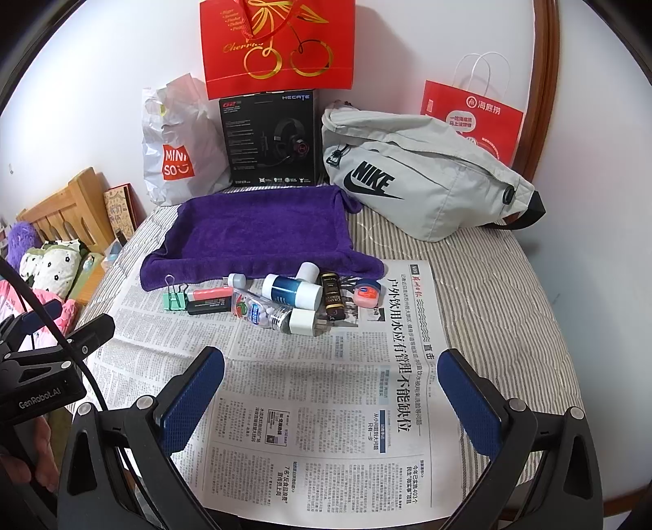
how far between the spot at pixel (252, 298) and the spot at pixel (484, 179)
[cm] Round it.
38cm.
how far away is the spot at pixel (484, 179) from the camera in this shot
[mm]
315mm.
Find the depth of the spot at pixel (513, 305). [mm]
338mm.
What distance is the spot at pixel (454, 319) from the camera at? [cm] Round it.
32cm.
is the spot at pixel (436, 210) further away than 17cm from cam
Yes.
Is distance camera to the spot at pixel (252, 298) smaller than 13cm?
No.
